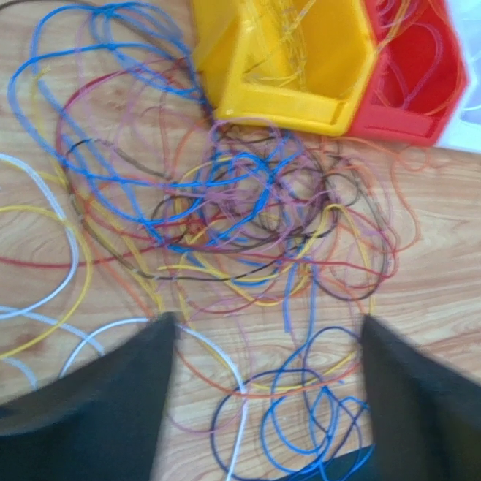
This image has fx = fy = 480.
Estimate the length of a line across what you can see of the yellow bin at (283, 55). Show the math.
True size ≈ 13.5 cm
Opposite edges: (197, 67), (373, 67)
Size in the image = 373 − 197 = 176 px
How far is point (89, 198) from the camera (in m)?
0.301
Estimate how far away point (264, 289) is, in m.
0.358
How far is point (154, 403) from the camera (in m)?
0.113
